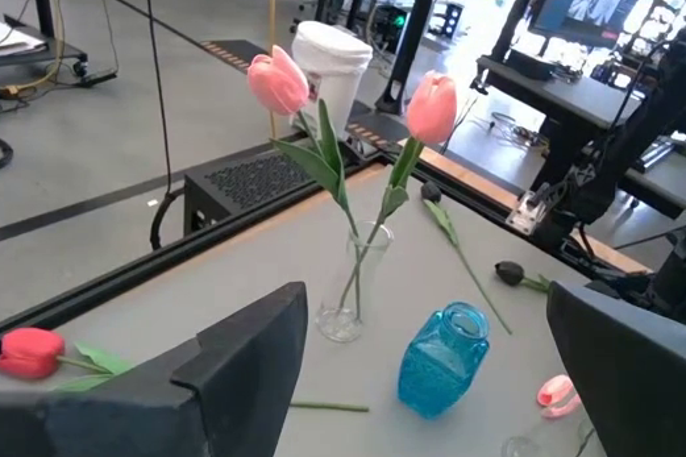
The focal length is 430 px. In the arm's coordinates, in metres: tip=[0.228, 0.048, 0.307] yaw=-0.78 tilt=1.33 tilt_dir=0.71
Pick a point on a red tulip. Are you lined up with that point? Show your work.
Red tulip: at (33, 345)
Spot straight below the gripper: below the image
Gap right in the image ≈ -0.232 m
Gap up in the image ≈ 0.162 m
Image right, in the arm's axes = (cos(yaw), sin(yaw)) = (cos(-0.78), sin(-0.78)) = (0.711, -0.703)
Image up, in the arm's axes = (-sin(yaw), cos(yaw)) = (0.703, 0.711)
Move = gap right * image right + gap up * image up = -0.232 * (0.711, -0.703) + 0.162 * (0.703, 0.711) = (-0.051, 0.278) m
New position = tip + move = (0.228, 0.048) + (-0.051, 0.278) = (0.177, 0.326) m
Length of the move = sqrt((-0.051)^2 + 0.278^2) = 0.283 m
Lined up (within 0.02 m)? 0.283 >= 0.02, so no
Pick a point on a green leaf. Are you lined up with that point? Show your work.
Green leaf: at (103, 358)
Spot straight below the gripper: below the image
Gap right in the image ≈ -0.181 m
Gap up in the image ≈ 0.171 m
Image right, in the arm's axes = (cos(yaw), sin(yaw)) = (cos(-0.78), sin(-0.78)) = (0.711, -0.703)
Image up, in the arm's axes = (-sin(yaw), cos(yaw)) = (0.703, 0.711)
Move = gap right * image right + gap up * image up = -0.181 * (0.711, -0.703) + 0.171 * (0.703, 0.711) = (-0.008, 0.249) m
New position = tip + move = (0.228, 0.048) + (-0.008, 0.249) = (0.220, 0.297) m
Length of the move = sqrt((-0.008)^2 + 0.249^2) = 0.249 m
Lined up (within 0.02 m)? 0.249 >= 0.02, so no
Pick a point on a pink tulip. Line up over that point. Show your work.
Pink tulip: at (275, 77)
Spot straight below the gripper: below the image
Gap right in the image ≈ -0.080 m
Gap up in the image ≈ 0.206 m
Image right, in the arm's axes = (cos(yaw), sin(yaw)) = (cos(-0.78), sin(-0.78)) = (0.711, -0.703)
Image up, in the arm's axes = (-sin(yaw), cos(yaw)) = (0.703, 0.711)
Move = gap right * image right + gap up * image up = -0.080 * (0.711, -0.703) + 0.206 * (0.703, 0.711) = (0.088, 0.203) m
New position = tip + move = (0.228, 0.048) + (0.088, 0.203) = (0.316, 0.251) m
Length of the move = sqrt(0.088^2 + 0.203^2) = 0.221 m
Lined up already (within 0.02 m)? 0.221 >= 0.02, so no
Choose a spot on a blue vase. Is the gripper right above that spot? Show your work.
Blue vase: at (449, 347)
Spot straight below the gripper: below the image
Gap right in the image ≈ 0.117 m
Gap up in the image ≈ 0.185 m
Image right, in the arm's axes = (cos(yaw), sin(yaw)) = (cos(-0.78), sin(-0.78)) = (0.711, -0.703)
Image up, in the arm's axes = (-sin(yaw), cos(yaw)) = (0.703, 0.711)
Move = gap right * image right + gap up * image up = 0.117 * (0.711, -0.703) + 0.185 * (0.703, 0.711) = (0.213, 0.049) m
New position = tip + move = (0.228, 0.048) + (0.213, 0.049) = (0.441, 0.097) m
Length of the move = sqrt(0.213^2 + 0.049^2) = 0.219 m
Lined up (within 0.02 m)? 0.219 >= 0.02, so no
